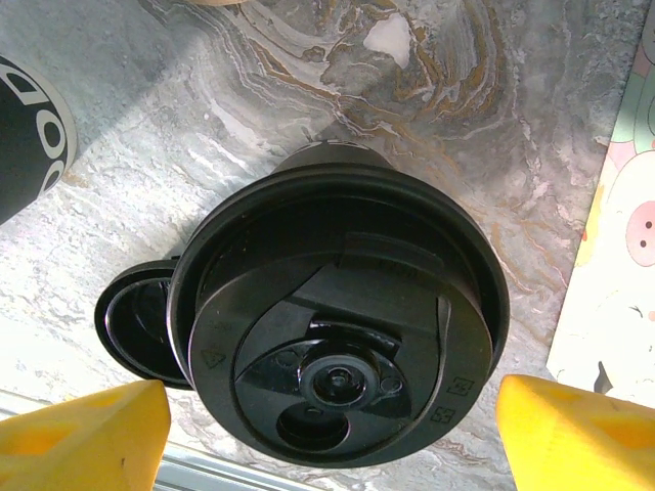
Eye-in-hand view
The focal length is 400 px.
1. Compute the depth of point (158,335) in camera coordinates. Answer in cm.
The depth is 22.4 cm.
2. Find which of point (570,124) and point (174,409) lies farther from the camera.
Point (174,409) is deeper.
3. distance camera point (421,99)
Answer in cm.
Somewhere near 18.2 cm.
